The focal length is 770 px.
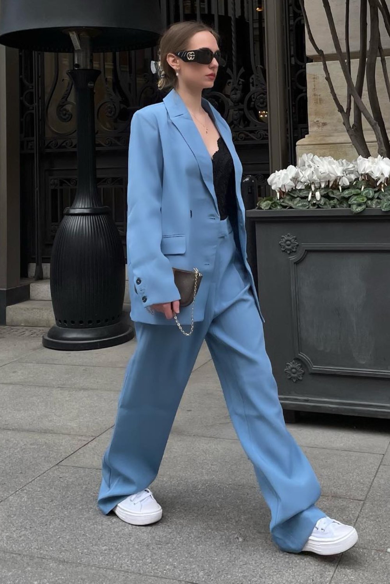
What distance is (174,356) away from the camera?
122 inches

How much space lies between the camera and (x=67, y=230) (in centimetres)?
689

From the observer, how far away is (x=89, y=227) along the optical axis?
686 centimetres

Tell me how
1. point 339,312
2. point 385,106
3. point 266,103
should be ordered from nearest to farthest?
point 339,312 → point 385,106 → point 266,103

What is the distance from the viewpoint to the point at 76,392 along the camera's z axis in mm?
5500

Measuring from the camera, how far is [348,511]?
131 inches

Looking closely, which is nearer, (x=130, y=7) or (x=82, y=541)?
(x=82, y=541)

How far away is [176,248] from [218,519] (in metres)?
1.19

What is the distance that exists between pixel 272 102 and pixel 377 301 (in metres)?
3.11

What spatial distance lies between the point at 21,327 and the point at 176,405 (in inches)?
204

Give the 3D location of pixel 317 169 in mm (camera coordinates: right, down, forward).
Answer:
(716, -721, 4520)

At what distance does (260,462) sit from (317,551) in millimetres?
382

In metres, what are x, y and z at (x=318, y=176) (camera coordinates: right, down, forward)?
(0.73, -0.68, 4.54)

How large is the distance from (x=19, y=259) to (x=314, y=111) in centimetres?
368

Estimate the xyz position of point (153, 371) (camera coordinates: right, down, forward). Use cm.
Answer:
(-17, 32, 310)

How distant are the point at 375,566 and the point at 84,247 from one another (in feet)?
14.8

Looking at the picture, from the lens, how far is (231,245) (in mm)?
3182

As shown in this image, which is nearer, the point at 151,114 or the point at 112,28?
the point at 151,114

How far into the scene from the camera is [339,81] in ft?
21.6

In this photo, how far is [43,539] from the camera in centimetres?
312

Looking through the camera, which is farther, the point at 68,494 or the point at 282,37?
the point at 282,37

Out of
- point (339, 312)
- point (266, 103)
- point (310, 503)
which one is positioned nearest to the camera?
point (310, 503)

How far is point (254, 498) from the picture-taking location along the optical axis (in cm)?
351
